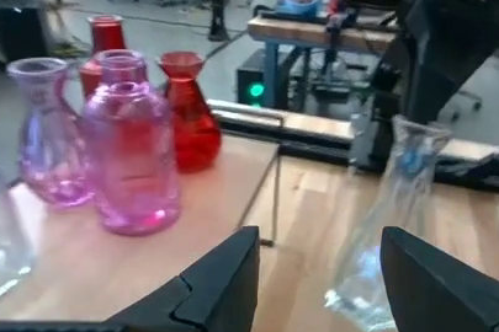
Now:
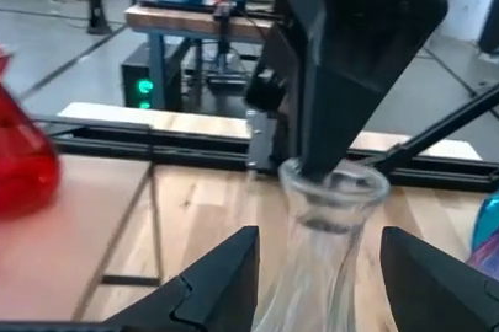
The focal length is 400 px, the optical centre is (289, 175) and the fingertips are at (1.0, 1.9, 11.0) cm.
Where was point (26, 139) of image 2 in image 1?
[203, 121]
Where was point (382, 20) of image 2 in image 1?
[469, 35]
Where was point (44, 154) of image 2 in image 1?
[213, 132]
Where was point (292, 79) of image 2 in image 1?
[404, 71]
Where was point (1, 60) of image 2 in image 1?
[199, 65]
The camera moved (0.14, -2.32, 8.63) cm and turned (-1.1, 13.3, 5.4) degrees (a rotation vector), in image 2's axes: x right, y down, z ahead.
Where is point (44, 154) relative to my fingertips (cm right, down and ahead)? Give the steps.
Same point in image 1: (213, 132)
Lens distortion: small
Corrected for the turn = (213, 132) rotated by (1.1, -13.3, -5.4) degrees = (106, 133)
Parallax in x = 106 - 44 = 62 px
Pixels from centre = 106 - 289 = -183 px
Depth = (focal length · move right - pixels from centre · move ahead) / parallax = (400 · 0.14 - (-183) · 8.63) / 62 = (56 - (-1579.29)) / 62 = 1635.29 / 62 = 26.4 cm
Right of the camera ≈ -16.3 cm
Down from the camera ≈ -1.4 cm
Offset = (right, down, depth) - fingertips = (-16.3, -1.4, 26.4) - (1.0, 1.9, 11.0) = (-17.3, -3.3, 15.4) cm
Between the fingers? no
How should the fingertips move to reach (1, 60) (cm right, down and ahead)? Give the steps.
Same point in image 1: (199, 65)
Lens distortion: small
Corrected for the turn = (199, 65) rotated by (1.1, -13.3, -5.4) degrees = (82, 61)
Parallax in x = 82 - 1 = 81 px
Pixels from centre = 82 - 289 = -207 px
Depth = (focal length · move right - pixels from centre · move ahead) / parallax = (400 · 0.14 - (-207) · 8.63) / 81 = (56 - (-1786.41)) / 81 = 1842.41 / 81 = 22.7 cm
Right of the camera ≈ -16.5 cm
Down from the camera ≈ -6.7 cm
Offset = (right, down, depth) - fingertips = (-16.5, -6.7, 22.7) - (1.0, 1.9, 11.0) = (-17.5, -8.6, 11.7) cm
Between the fingers? no
